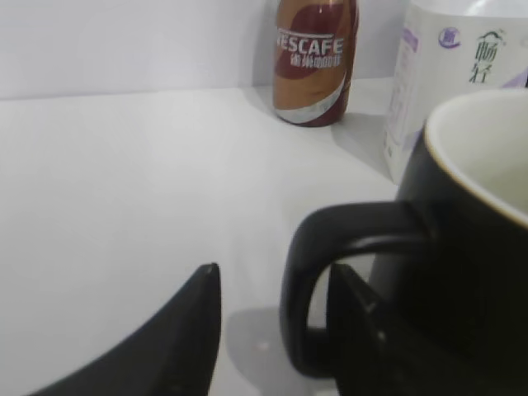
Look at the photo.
Does a tool sliding straight from the handle @ x=336, y=233 to the dark mug @ x=448, y=243 move toward the image's left edge?
no
Is pulling the dark mug @ x=448, y=243 to the left in the photo a way to move it away from the handle @ x=336, y=233?
no
